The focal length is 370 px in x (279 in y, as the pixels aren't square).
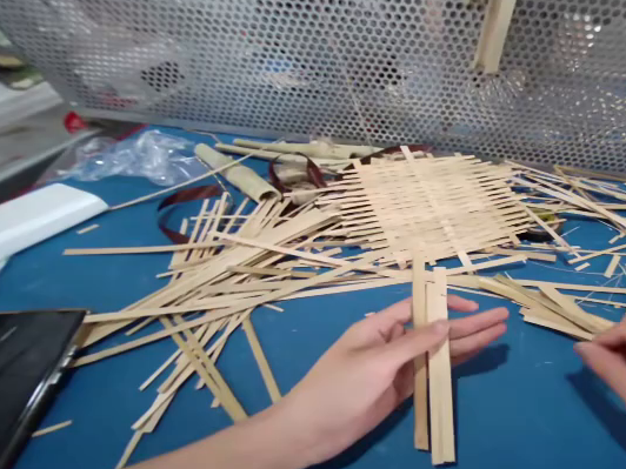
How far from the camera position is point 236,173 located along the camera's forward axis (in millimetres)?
525

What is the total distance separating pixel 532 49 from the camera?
0.379 meters

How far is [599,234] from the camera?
37.6 cm

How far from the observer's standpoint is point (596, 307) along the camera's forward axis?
0.298m

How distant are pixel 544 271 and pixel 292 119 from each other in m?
0.465

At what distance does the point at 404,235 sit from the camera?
0.400 meters

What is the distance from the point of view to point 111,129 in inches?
29.38

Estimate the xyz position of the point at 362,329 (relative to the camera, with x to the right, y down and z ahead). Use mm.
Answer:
(33, 86, 253)

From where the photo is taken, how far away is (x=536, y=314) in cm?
29.9

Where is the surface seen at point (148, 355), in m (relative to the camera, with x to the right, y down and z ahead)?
(-0.128, 0.135, 0.364)

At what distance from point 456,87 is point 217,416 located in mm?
517

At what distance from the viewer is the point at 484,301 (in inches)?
12.82

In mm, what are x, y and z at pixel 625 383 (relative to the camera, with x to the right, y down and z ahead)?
(185, 122, 172)

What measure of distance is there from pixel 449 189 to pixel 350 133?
0.217m

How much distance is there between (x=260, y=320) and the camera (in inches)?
14.53

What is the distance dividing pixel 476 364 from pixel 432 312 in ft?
0.309

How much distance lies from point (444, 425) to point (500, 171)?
0.379 meters
